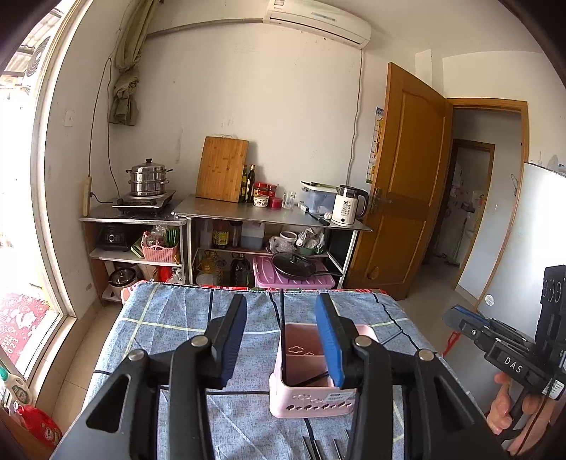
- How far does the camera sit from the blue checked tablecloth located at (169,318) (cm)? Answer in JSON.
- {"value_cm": 42.2}
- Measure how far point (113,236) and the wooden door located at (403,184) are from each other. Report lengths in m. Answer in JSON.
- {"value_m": 1.986}
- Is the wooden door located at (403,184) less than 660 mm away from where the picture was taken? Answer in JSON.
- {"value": false}
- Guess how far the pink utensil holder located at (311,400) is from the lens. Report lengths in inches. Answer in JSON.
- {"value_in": 9.7}
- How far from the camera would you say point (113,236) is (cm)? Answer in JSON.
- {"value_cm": 107.4}
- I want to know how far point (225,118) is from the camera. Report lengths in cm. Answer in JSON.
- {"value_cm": 128.7}
